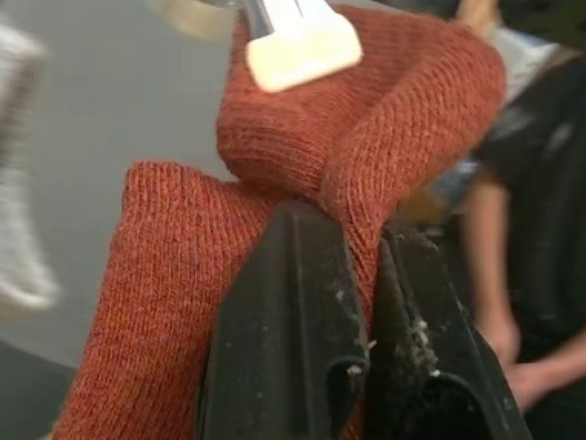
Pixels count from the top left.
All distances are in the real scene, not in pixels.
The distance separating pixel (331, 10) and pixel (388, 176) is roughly 4.5cm.
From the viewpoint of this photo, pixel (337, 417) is 6.6cm away.
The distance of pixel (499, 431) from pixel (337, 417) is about 1.7cm.
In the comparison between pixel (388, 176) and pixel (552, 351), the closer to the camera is pixel (388, 176).
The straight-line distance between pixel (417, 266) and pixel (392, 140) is 2.2cm.
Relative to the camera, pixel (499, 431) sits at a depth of 6.3cm.
